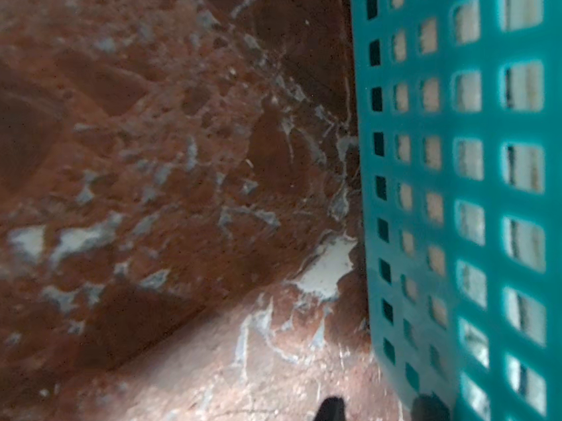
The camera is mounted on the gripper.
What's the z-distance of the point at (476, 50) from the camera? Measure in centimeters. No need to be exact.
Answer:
roughly 7 cm
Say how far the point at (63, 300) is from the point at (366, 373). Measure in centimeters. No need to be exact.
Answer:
roughly 9 cm
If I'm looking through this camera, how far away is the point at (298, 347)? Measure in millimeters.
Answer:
roughly 134 mm
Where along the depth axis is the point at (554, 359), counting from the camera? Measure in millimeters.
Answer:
roughly 58 mm
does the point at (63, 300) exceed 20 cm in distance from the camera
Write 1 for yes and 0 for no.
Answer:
0
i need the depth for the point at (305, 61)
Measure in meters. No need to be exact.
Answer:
roughly 0.12 m
